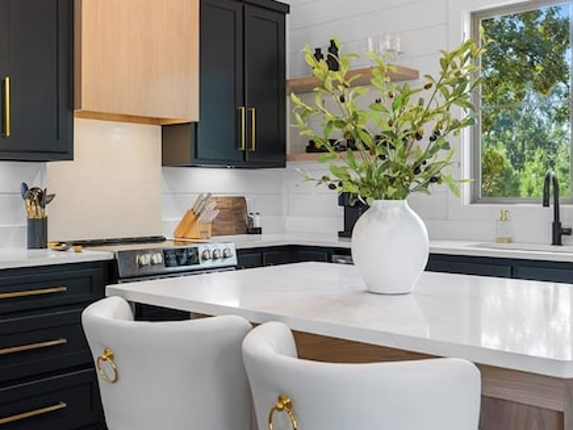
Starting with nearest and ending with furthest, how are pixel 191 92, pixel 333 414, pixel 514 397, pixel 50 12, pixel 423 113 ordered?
pixel 333 414
pixel 514 397
pixel 423 113
pixel 50 12
pixel 191 92

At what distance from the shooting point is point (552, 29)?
395 centimetres

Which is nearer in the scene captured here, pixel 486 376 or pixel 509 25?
pixel 486 376

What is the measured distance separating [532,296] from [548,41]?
2.54 metres

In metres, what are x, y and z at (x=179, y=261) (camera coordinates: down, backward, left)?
(0.24, -3.62, 0.55)

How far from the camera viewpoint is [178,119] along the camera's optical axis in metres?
4.03

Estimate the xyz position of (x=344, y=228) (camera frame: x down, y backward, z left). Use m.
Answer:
(0.09, -4.56, -0.38)

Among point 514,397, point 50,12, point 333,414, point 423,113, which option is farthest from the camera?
point 50,12

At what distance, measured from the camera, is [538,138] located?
158 inches

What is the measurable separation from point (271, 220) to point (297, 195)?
0.88 feet

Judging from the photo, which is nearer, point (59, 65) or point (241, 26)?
point (59, 65)

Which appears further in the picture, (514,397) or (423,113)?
(423,113)

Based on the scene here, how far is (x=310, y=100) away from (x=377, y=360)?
11.6 feet

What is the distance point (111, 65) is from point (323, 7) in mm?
1960

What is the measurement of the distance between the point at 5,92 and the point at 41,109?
0.20m

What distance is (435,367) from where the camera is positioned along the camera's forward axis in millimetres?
1138

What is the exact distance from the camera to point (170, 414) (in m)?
1.57

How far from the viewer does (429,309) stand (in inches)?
67.0

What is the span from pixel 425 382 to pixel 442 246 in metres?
2.61

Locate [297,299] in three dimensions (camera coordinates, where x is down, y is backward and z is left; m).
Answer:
(0.23, -1.89, -0.03)

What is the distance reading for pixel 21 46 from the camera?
10.9ft

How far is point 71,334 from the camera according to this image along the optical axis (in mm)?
3193

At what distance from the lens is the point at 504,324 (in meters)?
1.50
